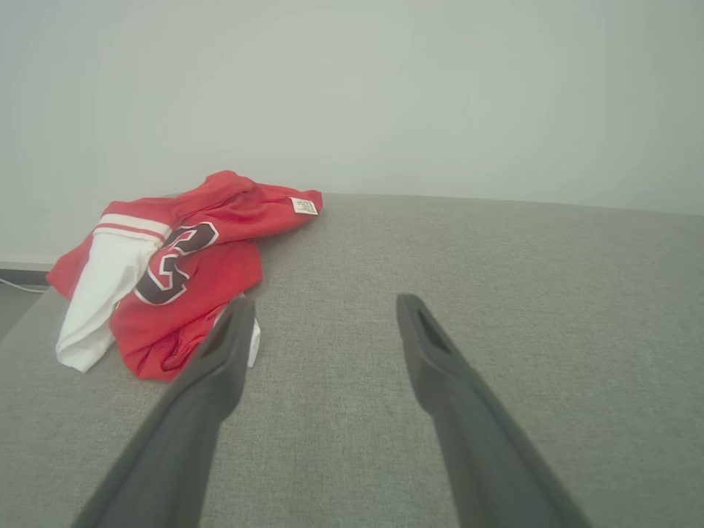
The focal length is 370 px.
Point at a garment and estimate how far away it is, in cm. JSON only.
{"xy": [164, 262], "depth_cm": 26.3}
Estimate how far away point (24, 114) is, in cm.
66.2
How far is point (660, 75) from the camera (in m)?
0.57
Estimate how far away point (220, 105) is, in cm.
63.5
